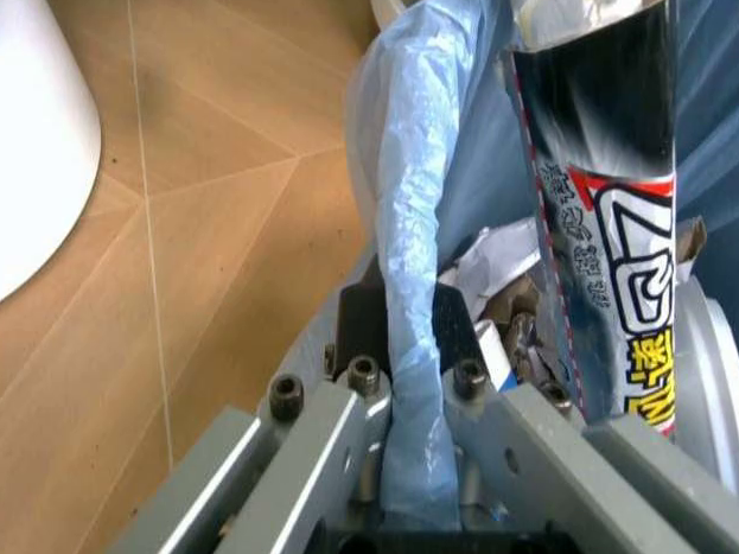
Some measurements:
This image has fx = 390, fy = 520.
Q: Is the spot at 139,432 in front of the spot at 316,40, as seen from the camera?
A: yes
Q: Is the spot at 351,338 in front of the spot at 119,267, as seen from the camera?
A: yes
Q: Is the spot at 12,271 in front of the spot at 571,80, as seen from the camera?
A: no
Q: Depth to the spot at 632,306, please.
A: 11.7 centimetres
